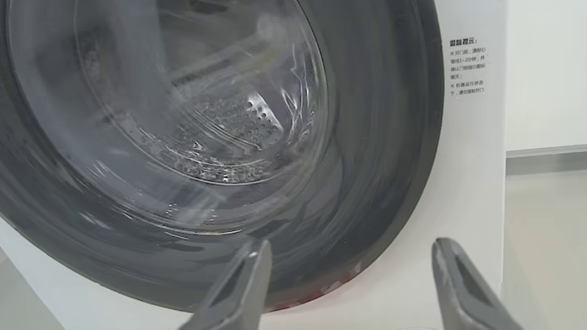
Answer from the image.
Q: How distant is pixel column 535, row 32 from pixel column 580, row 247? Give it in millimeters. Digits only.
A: 480
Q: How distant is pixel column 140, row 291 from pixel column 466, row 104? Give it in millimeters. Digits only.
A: 408
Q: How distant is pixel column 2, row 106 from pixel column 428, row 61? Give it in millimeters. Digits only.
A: 418
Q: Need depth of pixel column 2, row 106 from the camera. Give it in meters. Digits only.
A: 0.47
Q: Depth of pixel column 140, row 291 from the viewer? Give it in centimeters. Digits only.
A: 49
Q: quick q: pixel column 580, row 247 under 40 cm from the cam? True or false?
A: False.
